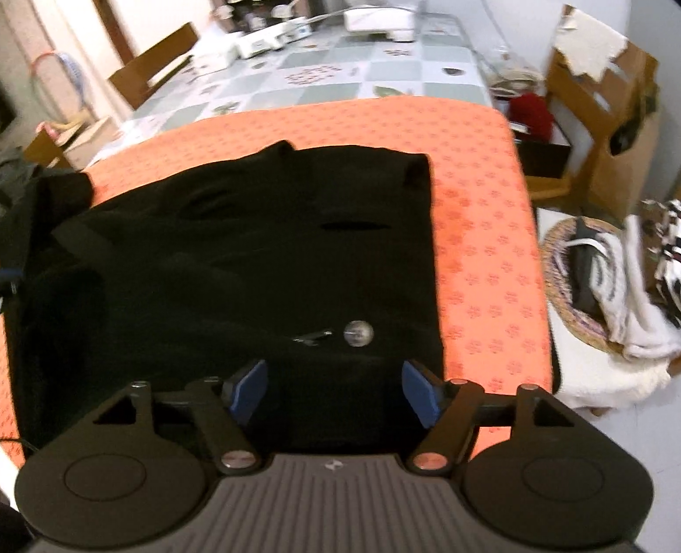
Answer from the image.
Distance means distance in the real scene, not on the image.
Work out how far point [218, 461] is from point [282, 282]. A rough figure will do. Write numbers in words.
twenty centimetres

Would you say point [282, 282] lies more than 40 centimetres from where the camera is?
no

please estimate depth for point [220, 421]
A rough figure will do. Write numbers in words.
seven centimetres

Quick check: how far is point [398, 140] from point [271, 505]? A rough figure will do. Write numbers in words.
thirty-nine centimetres

